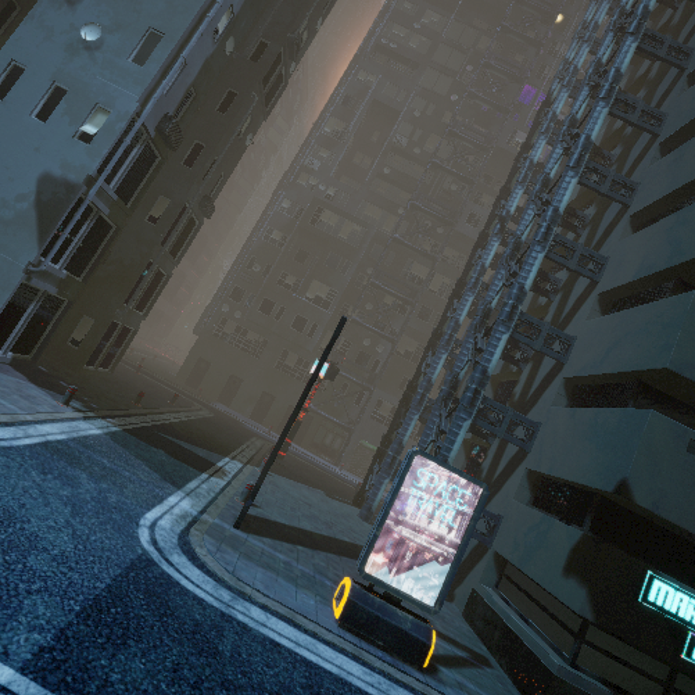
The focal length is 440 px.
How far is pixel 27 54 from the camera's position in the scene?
488 inches

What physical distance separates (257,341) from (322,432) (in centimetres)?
919

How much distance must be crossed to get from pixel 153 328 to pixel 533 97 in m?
51.3

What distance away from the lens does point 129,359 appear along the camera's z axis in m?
32.0

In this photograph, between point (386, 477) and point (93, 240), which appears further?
point (386, 477)

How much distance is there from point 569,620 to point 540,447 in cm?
453

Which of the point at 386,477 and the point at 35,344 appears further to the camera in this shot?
the point at 386,477

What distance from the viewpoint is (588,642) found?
9.71 meters

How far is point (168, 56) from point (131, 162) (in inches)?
137

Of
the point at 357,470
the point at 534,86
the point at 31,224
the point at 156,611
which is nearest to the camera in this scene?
the point at 156,611

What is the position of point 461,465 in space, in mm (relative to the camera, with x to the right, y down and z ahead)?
(4779, 4963, 19652)

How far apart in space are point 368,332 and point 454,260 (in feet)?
34.8

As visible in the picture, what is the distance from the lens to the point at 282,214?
38.3 m

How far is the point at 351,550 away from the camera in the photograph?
44.6 feet

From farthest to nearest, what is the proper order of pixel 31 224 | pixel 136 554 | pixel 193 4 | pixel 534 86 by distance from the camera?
1. pixel 534 86
2. pixel 193 4
3. pixel 31 224
4. pixel 136 554

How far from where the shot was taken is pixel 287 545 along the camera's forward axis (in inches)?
427

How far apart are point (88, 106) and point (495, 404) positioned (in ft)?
50.1

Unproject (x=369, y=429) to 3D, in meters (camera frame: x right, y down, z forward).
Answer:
(1.68, 6.56, 36.85)

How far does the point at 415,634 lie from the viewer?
8.23 m

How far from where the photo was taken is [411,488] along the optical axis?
1600 centimetres

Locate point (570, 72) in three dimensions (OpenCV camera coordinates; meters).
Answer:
(11.36, -14.12, 22.72)

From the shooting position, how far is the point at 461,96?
41.4m
